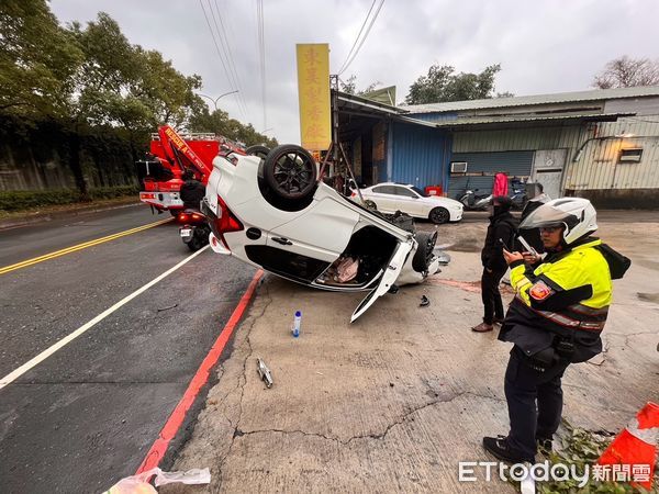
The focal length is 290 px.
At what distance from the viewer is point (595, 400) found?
2387 millimetres

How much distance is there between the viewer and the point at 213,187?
349cm

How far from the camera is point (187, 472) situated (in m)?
1.73

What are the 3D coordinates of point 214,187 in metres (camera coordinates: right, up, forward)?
(-1.37, 0.71, 3.47)

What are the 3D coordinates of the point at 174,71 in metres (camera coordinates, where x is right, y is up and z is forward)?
(-12.06, 13.59, 22.62)

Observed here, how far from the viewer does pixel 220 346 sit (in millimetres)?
3090

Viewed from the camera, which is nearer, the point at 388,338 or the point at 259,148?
the point at 388,338

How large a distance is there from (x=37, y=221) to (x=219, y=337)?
1338 centimetres

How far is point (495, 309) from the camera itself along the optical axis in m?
3.59

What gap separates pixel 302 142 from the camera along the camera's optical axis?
33.3 ft

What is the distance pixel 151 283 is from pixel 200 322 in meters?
1.82

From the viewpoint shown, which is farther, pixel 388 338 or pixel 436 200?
pixel 436 200

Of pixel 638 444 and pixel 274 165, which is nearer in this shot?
pixel 638 444

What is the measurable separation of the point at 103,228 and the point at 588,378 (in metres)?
12.1

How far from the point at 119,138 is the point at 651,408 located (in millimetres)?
25402

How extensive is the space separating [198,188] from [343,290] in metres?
4.91

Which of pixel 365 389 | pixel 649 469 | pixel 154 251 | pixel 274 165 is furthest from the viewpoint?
pixel 154 251

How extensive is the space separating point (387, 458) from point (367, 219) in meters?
2.50

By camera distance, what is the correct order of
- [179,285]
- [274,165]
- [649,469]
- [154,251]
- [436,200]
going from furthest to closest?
[436,200] → [154,251] → [179,285] → [274,165] → [649,469]

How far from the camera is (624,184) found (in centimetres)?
1345

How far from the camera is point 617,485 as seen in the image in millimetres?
1644

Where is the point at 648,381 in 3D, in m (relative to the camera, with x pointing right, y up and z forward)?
(2.86, -1.21, 2.62)

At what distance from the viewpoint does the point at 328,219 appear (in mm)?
3584
